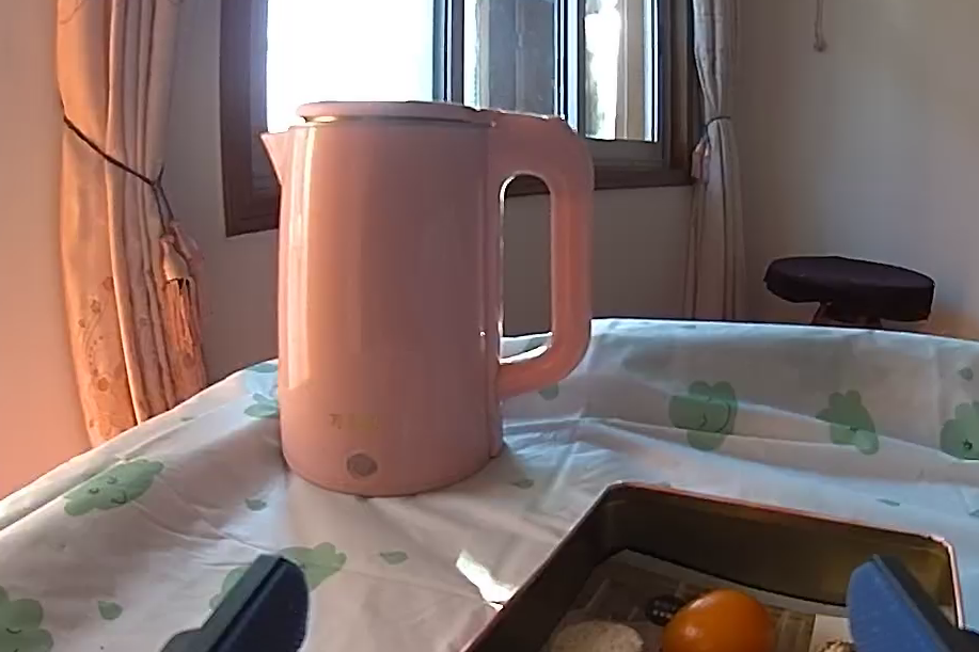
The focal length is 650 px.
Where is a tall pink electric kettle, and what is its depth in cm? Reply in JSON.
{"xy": [394, 379], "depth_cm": 34.4}
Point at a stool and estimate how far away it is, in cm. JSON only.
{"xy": [851, 292], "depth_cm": 195.3}
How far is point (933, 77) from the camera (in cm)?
203.5
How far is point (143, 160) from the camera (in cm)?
69.6
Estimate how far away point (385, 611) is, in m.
0.255
